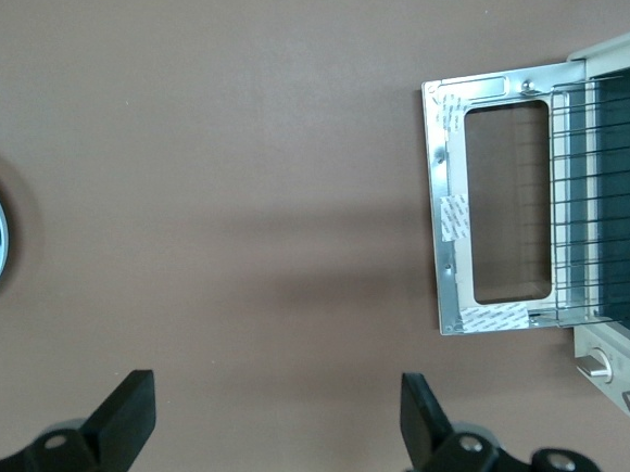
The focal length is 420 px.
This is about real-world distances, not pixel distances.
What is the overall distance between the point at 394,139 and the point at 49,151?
0.406 metres

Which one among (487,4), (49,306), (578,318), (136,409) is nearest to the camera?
(136,409)

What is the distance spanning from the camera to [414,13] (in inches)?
17.74

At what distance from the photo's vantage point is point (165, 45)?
0.461 m

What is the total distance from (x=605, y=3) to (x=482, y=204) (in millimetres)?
246

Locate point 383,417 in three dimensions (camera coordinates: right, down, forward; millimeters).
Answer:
(90, 238, 550)

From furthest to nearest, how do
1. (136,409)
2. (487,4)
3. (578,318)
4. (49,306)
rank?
(49,306)
(578,318)
(487,4)
(136,409)

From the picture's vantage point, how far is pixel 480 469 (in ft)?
0.287

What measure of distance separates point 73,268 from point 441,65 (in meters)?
0.501

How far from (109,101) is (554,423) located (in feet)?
2.246

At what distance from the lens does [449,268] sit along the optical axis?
0.474 metres

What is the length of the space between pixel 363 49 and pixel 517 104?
0.185 m

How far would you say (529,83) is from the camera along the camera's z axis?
1.408 feet

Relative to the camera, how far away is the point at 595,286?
1.532 feet

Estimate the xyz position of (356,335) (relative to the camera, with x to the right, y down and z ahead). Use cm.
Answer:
(5.2, 12.5, 52.8)

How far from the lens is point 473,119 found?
1.556 ft

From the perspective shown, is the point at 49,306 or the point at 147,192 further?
the point at 49,306

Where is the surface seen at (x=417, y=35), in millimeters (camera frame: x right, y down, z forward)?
(113, -221, 455)

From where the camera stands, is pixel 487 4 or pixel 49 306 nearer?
pixel 487 4

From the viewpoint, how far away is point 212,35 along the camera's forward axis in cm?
45.8

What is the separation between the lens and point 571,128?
43.6 cm

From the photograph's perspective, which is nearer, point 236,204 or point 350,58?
point 350,58

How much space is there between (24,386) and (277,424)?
13.39 inches
